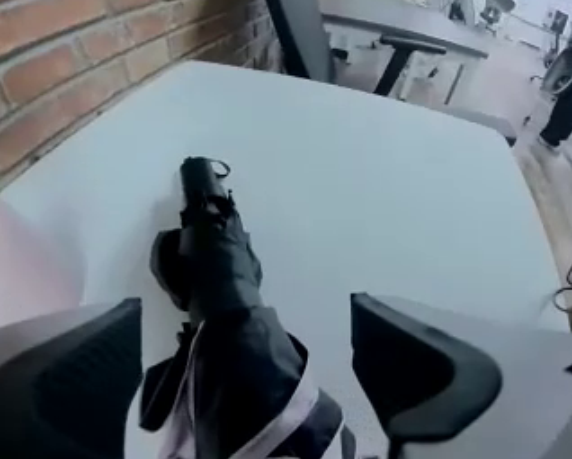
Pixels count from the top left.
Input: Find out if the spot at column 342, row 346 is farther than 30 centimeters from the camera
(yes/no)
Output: no
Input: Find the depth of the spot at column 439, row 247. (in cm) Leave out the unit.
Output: 24.9
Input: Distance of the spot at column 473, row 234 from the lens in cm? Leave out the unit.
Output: 25.9
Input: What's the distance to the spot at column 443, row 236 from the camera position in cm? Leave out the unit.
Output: 25.6
